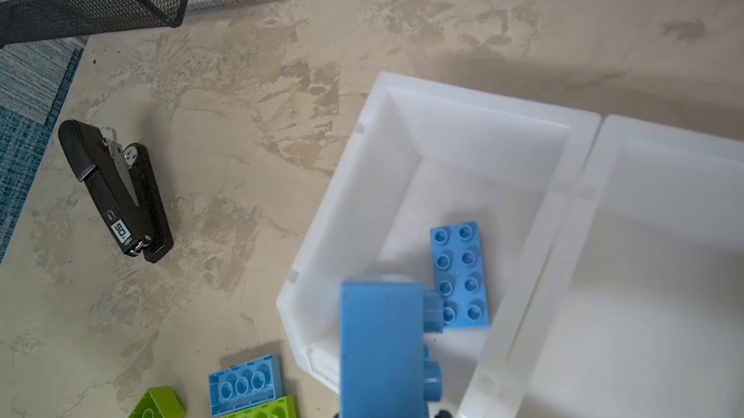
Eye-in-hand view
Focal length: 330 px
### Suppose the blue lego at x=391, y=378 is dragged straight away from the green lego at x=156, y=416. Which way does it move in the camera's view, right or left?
Right

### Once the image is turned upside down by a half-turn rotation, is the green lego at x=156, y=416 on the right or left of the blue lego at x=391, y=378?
Right

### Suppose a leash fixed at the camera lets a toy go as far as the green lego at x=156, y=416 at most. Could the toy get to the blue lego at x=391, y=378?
Yes

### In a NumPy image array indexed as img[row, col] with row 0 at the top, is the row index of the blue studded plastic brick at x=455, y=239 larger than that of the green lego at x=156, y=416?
No

